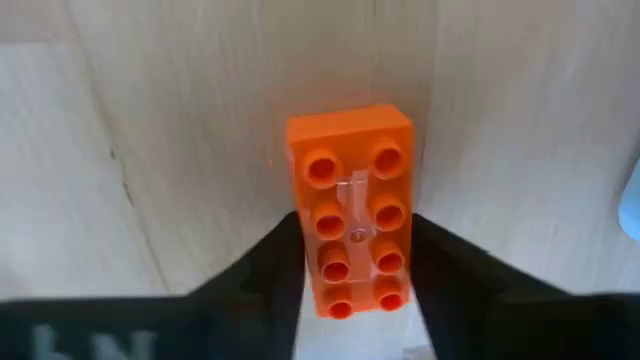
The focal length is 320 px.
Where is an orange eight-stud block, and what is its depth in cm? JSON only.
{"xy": [350, 145], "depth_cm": 8.0}
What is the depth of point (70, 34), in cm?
8.1
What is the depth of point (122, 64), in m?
0.086
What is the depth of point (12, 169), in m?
0.094
